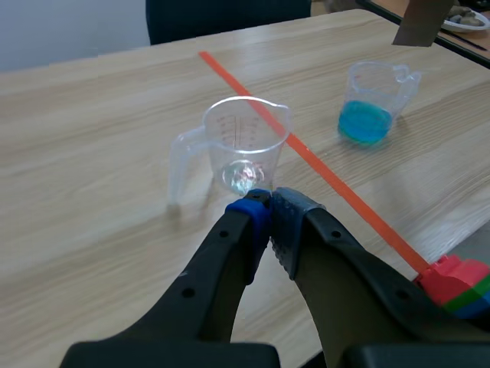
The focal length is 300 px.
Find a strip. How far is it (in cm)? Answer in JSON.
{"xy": [366, 212], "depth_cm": 36.6}
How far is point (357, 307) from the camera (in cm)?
6.1
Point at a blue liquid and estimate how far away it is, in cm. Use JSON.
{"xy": [364, 122], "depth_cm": 42.4}
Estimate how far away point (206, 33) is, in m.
0.695
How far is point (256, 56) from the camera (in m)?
0.597
